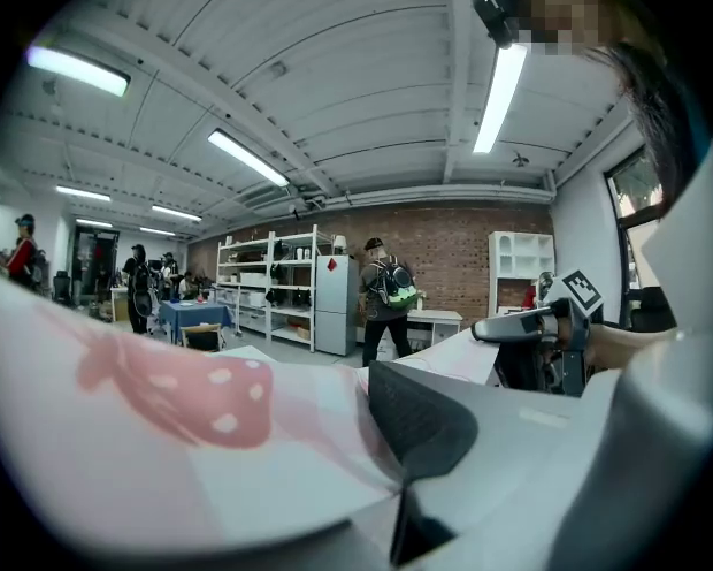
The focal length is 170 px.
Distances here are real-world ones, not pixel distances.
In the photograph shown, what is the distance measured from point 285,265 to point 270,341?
1394 mm

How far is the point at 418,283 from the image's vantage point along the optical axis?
271.4 centimetres

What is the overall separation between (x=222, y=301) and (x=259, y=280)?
129.2 cm

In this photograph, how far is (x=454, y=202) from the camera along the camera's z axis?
2.462 metres

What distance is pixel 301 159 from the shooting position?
199.8 cm

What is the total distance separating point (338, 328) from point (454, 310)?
5.956 ft

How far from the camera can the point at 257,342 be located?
105.85 inches

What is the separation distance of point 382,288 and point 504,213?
2476 millimetres

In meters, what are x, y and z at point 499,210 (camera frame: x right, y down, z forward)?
(2.316, -1.203, 2.203)

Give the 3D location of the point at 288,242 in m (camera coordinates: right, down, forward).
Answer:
(-1.259, -0.794, 3.008)

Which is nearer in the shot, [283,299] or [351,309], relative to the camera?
[351,309]

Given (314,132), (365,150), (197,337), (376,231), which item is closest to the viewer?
(197,337)

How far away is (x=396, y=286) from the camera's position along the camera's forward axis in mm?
1643

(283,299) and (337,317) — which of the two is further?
(283,299)

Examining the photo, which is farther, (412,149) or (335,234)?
(335,234)

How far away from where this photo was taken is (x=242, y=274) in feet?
10.393

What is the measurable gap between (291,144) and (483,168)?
9.013 feet

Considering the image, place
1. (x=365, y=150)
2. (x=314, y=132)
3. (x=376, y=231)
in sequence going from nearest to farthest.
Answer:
(x=314, y=132) → (x=365, y=150) → (x=376, y=231)

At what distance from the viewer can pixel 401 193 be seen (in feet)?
7.836

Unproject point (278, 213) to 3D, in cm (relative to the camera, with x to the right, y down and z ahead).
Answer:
(-172.5, -159.9, 348.6)

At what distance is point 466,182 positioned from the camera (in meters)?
2.375

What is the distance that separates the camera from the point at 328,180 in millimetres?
2667

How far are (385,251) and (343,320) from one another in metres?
1.347
